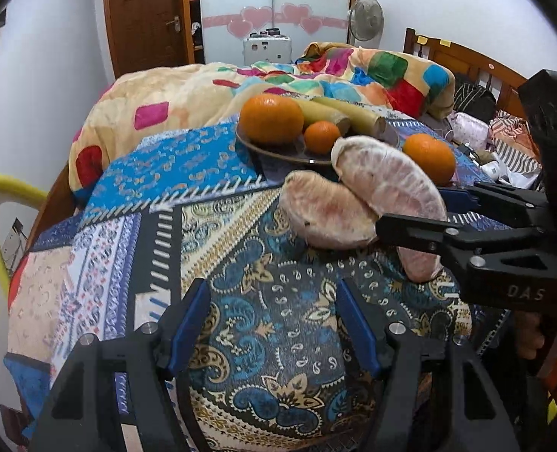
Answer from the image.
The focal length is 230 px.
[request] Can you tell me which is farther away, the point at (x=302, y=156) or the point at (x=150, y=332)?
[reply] point at (x=302, y=156)
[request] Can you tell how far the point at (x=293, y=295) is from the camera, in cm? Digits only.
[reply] 12.8
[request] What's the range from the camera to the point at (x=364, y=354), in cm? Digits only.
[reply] 6.6
